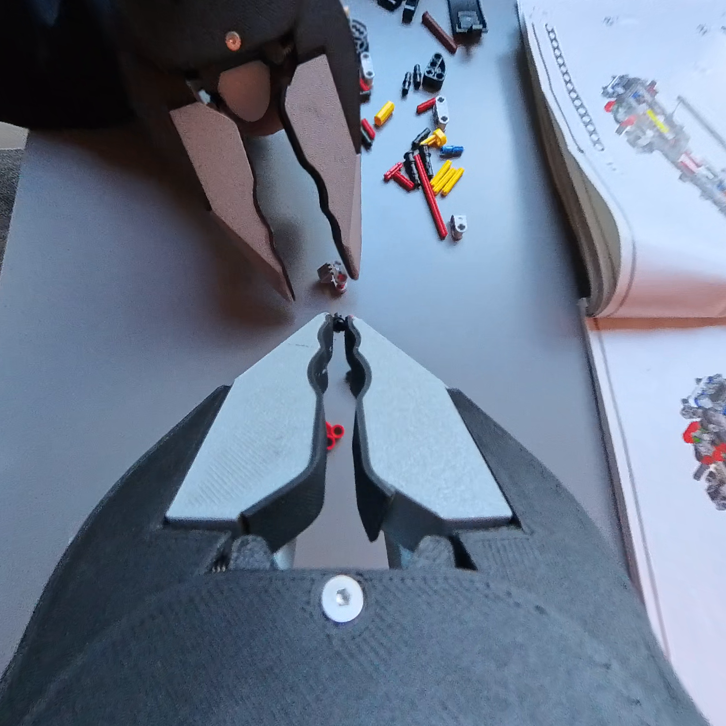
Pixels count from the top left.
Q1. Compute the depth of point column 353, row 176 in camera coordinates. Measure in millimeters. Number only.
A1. 173

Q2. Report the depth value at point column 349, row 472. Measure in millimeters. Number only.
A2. 202

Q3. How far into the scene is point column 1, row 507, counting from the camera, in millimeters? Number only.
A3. 184

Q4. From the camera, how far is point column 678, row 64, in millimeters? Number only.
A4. 269

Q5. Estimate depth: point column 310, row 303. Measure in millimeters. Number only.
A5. 221

